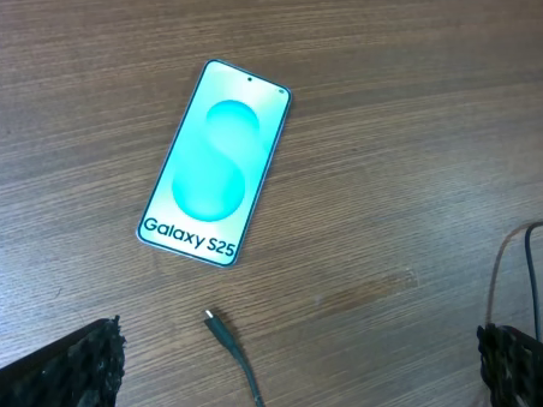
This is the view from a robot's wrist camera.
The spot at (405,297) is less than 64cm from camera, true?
yes
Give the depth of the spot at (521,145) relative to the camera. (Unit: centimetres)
35.0cm
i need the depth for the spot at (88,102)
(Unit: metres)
0.286m
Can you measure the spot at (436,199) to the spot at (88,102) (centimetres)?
28.1cm
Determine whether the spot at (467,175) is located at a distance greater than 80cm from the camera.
no
